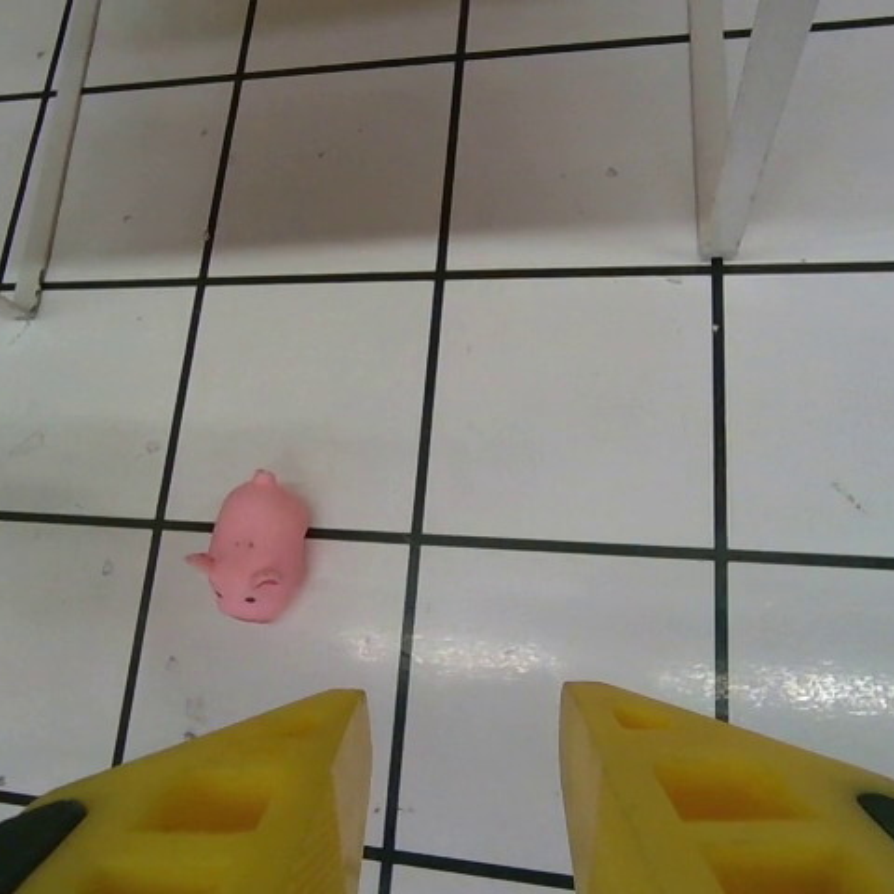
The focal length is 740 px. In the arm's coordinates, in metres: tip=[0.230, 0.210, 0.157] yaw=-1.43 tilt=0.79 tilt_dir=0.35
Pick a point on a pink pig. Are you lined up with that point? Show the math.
Pink pig: at (254, 559)
Going straight down, the gripper lands at: (558, 701)
Gap right in the image ≈ -0.094 m
Gap up in the image ≈ 0.046 m
Image right, in the arm's axes = (cos(yaw), sin(yaw)) = (cos(-1.43), sin(-1.43)) = (0.140, -0.990)
Image up, in the arm's axes = (-sin(yaw), cos(yaw)) = (0.990, 0.140)
Move = gap right × image right + gap up × image up = -0.094 × (0.140, -0.990) + 0.046 × (0.990, 0.140) = (0.032, 0.100) m
Goal = tip + move = (0.230, 0.210) + (0.032, 0.100) = (0.262, 0.310) m
Distance to move = √(0.032² + 0.100²) = 0.105 m
Lined up (within 0.02 m)? 0.105 ≥ 0.02, so no
